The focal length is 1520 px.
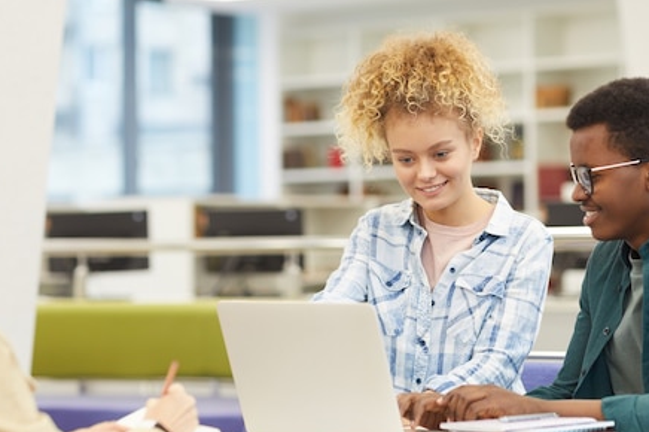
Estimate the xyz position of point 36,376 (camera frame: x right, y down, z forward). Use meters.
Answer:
(-1.22, 0.68, 6.49)

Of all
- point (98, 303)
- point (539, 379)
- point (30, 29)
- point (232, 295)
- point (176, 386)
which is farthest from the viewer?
point (232, 295)

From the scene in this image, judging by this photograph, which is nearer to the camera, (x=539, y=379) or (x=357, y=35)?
(x=539, y=379)

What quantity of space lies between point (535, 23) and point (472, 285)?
37.3ft

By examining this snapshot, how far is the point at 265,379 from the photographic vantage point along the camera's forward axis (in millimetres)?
2534

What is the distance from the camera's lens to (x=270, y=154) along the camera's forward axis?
15.8 metres

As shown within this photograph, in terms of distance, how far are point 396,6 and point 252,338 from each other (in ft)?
41.4

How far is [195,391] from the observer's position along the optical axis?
6923 mm

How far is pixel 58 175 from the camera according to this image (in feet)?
48.9

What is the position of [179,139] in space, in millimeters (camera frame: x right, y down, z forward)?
(-1490, -788, 15673)

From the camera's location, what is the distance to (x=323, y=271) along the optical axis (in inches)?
436

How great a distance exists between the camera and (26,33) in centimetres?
449

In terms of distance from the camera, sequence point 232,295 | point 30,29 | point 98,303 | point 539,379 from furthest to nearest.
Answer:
point 232,295 > point 98,303 > point 30,29 > point 539,379

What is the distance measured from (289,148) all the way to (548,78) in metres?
3.02

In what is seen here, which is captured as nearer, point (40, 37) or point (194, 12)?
point (40, 37)

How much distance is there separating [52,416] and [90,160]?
936 cm

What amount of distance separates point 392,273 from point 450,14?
11.8 metres

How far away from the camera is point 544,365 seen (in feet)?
11.2

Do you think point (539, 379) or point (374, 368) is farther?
point (539, 379)

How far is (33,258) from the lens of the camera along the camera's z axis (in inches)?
181

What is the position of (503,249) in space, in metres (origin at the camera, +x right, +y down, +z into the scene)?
(0.34, 0.06, 2.89)

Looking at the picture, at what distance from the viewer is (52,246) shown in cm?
658

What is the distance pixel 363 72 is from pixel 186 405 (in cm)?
115
